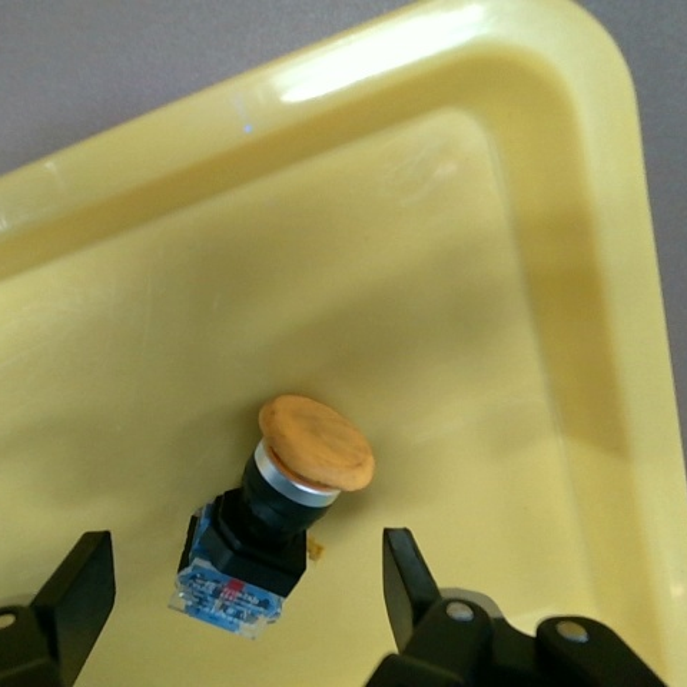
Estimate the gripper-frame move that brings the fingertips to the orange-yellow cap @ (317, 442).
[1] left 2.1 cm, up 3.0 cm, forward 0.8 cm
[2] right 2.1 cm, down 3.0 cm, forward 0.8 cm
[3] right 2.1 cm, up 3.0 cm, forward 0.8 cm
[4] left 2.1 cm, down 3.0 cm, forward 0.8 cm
[3]

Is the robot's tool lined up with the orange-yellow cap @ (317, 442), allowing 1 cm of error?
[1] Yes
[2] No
[2]

